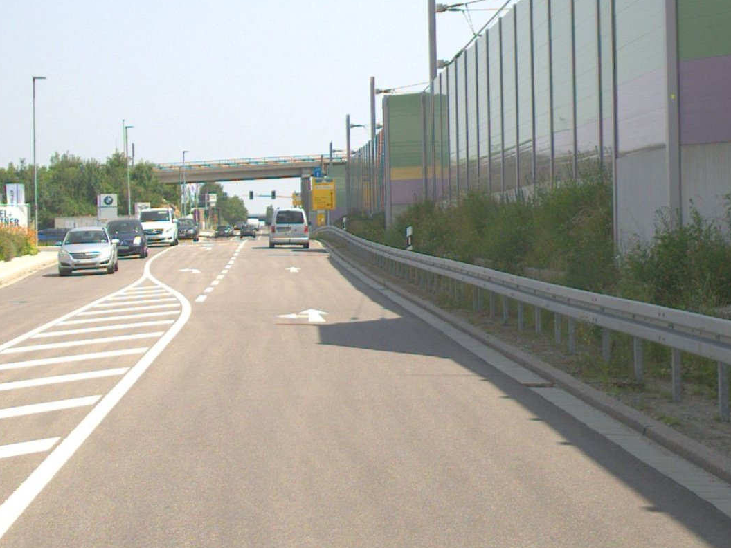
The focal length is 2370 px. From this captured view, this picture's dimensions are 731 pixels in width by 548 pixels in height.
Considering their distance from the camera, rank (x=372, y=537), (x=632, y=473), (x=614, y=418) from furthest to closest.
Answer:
(x=614, y=418), (x=632, y=473), (x=372, y=537)

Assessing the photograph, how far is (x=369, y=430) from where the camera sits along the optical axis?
672 inches

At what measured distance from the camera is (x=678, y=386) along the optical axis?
20.2 metres

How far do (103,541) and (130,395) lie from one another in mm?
8855

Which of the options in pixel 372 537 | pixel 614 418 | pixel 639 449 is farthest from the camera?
pixel 614 418

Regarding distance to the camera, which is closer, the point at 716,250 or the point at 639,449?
the point at 639,449

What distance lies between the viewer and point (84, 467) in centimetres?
1453

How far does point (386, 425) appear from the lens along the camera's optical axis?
57.1ft

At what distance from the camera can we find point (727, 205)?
28324mm

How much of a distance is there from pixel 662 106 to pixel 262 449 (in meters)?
16.9

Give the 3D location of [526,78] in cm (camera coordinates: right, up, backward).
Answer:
(427, 516, -6296)

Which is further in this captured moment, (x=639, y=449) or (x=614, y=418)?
(x=614, y=418)

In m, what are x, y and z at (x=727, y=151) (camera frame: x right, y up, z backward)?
(4.32, 1.45, -28.30)

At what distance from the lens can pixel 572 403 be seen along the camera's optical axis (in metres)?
19.7

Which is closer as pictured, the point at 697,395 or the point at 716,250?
the point at 697,395

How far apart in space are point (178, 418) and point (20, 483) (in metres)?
4.38

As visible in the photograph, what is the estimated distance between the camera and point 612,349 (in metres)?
26.3

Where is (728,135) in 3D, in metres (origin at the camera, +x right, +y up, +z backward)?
(4.33, 1.64, -28.26)

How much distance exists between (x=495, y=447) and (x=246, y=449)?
1696 mm

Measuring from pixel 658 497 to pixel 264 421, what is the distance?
5.32 metres

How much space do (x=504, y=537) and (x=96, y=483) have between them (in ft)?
10.5

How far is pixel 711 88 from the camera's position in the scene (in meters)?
28.5

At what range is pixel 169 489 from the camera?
43.4ft
